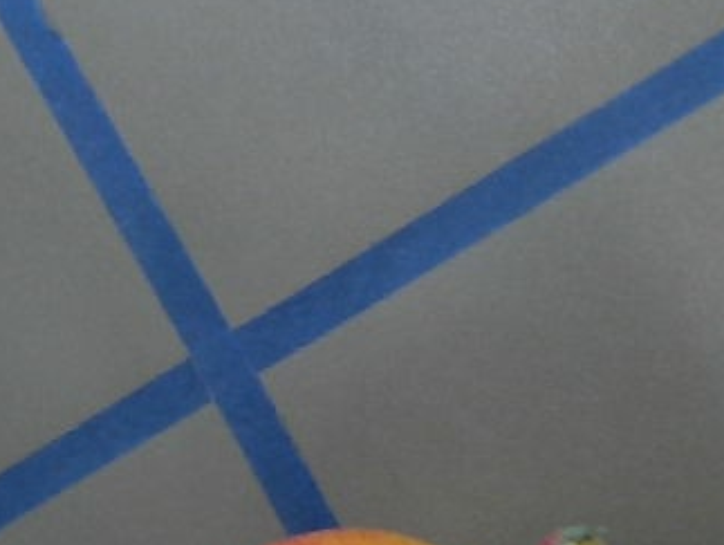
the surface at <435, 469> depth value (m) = 0.193
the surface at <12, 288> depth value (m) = 0.210
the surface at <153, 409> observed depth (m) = 0.202
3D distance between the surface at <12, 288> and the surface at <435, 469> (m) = 0.094
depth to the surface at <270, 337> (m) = 0.201
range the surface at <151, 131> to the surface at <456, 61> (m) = 0.062
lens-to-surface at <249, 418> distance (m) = 0.199
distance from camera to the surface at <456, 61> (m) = 0.203
